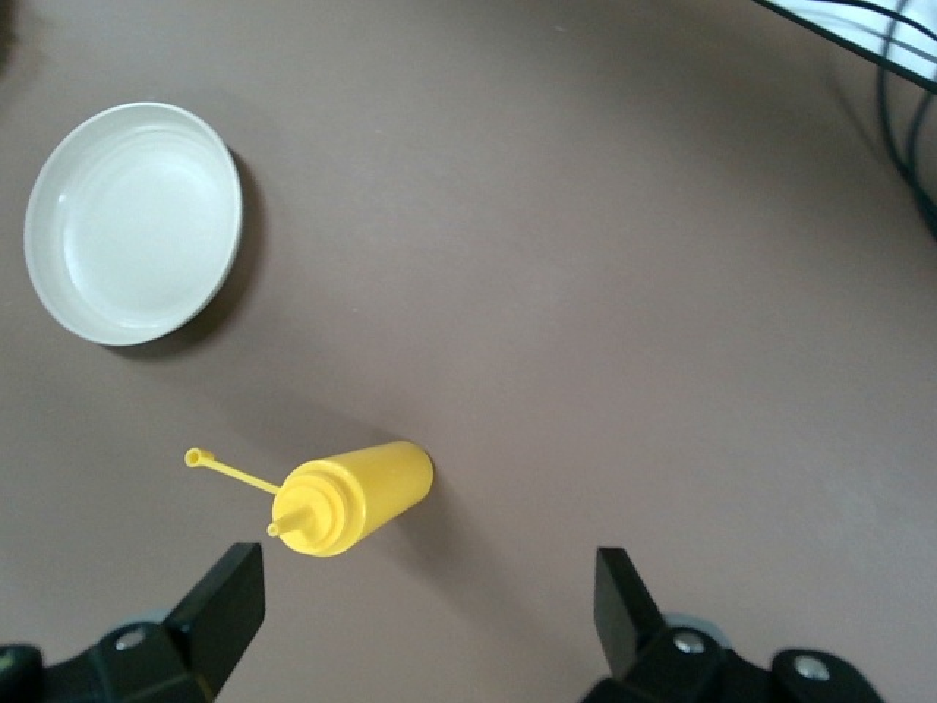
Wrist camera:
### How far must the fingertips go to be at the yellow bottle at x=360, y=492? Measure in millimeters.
125 millimeters

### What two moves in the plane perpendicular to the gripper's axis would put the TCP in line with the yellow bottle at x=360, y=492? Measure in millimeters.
left: 43 millimeters / down: 22 millimeters

